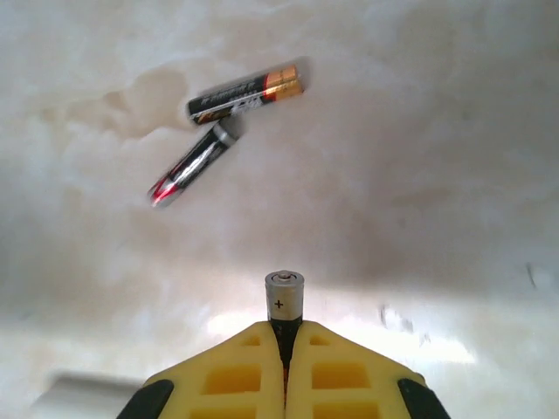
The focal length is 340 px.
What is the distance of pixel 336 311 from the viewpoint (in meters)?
0.134

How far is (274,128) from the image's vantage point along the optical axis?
0.427 feet

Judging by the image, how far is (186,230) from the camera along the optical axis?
145 mm

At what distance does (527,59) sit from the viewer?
0.108 meters

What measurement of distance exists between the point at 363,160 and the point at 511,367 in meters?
0.091

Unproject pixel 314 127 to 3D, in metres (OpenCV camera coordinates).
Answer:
(0.013, -0.032, 0.127)

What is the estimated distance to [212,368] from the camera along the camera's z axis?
7.0cm

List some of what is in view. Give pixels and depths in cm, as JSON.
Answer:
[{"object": "red-marked battery", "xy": [192, 164], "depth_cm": 13.1}, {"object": "held battery", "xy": [285, 301], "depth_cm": 8.6}, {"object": "orange-ended battery", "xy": [244, 92], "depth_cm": 12.1}]

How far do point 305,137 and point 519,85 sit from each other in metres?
0.071

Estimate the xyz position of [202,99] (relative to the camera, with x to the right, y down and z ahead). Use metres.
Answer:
(-0.029, -0.042, 0.127)

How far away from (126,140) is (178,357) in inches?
3.89

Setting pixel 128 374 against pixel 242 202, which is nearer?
pixel 242 202

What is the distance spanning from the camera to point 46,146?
157 mm

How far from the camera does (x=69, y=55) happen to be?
0.484 ft

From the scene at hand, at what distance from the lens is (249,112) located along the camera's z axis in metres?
0.132

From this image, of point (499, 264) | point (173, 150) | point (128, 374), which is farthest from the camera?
point (128, 374)

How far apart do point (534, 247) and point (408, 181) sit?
0.154 feet

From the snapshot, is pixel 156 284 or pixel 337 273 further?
pixel 156 284
